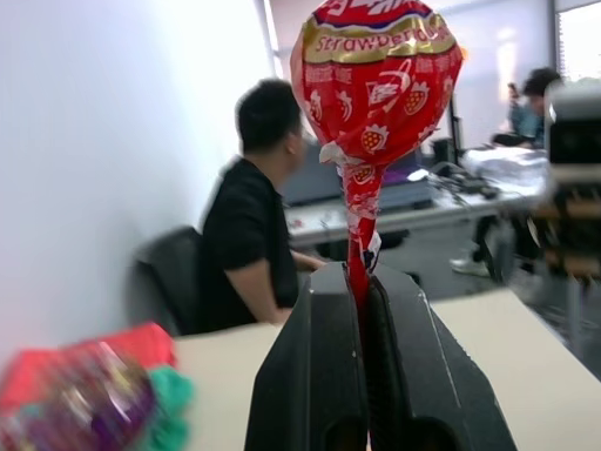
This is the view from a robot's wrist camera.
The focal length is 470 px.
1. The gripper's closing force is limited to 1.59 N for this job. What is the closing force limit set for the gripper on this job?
1.59 N
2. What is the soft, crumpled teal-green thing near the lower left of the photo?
It looks like a piece of teal-green cloth, though it is too blurry to be certain.
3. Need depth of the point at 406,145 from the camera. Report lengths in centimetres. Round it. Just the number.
9
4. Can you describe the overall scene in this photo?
A dark gripper holds up a red-wrapped strawberry lollipop above a pale tabletop in a bright office or lab. A person in a black T-shirt sits behind it facing away, with another person and a cluttered desk in the blurry background. Red and teal-green items and a shiny, colourful bundle lie at the lower left.
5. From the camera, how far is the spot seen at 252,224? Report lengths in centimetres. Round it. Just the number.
98
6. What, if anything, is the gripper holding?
The gripper is holding a lollipop in a red strawberry wrapper by its stick end.
